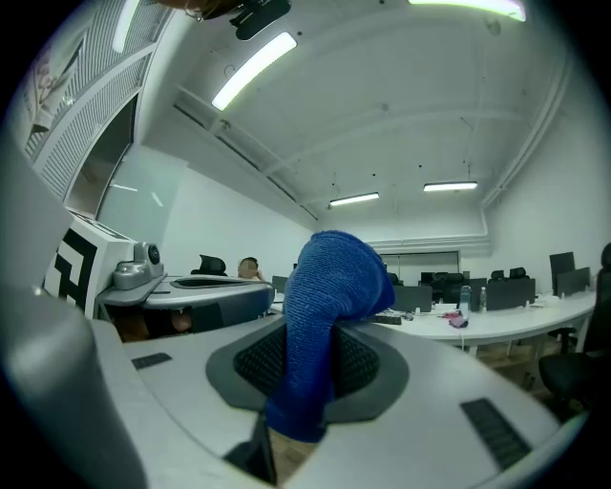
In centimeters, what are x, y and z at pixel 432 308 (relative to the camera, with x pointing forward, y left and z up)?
(109.0, -124.0, -64.0)

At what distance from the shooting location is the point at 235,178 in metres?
2.65

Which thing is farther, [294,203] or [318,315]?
[294,203]

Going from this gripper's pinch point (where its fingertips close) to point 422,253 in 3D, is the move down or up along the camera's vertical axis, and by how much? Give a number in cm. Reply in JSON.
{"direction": "down", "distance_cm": 20.4}

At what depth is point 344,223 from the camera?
469.0 centimetres

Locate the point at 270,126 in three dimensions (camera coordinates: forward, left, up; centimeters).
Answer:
(215.9, 68.1, 216.0)

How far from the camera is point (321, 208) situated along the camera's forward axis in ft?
16.49

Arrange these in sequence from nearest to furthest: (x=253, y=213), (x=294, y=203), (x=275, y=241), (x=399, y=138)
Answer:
(x=399, y=138)
(x=253, y=213)
(x=275, y=241)
(x=294, y=203)

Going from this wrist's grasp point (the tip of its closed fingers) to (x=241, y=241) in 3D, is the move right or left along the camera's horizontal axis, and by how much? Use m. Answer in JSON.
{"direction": "left", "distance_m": 1.284}

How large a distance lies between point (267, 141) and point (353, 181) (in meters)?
2.23

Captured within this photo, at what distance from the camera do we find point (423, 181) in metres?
2.77

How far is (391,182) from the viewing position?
3002 millimetres

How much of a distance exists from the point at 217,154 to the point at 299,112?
5.804 ft

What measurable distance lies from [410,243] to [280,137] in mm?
3905

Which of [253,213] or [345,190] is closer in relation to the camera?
[253,213]

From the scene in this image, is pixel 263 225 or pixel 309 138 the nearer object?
pixel 309 138

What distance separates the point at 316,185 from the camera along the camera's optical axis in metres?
3.74

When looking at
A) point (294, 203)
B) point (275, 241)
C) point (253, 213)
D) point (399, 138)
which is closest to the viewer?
point (399, 138)

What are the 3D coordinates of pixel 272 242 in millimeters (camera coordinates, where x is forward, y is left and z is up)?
(3317, 828, 56)

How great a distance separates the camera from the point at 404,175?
2786 millimetres

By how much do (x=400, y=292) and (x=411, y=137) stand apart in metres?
2.61

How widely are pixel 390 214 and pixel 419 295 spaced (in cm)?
339.6

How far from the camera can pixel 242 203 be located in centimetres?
276.1

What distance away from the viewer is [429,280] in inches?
108.93

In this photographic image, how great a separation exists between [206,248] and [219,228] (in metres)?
0.42

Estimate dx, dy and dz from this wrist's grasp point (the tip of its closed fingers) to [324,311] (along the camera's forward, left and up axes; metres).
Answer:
(-0.016, -0.018, 0.008)

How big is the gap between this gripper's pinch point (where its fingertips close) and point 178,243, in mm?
2524
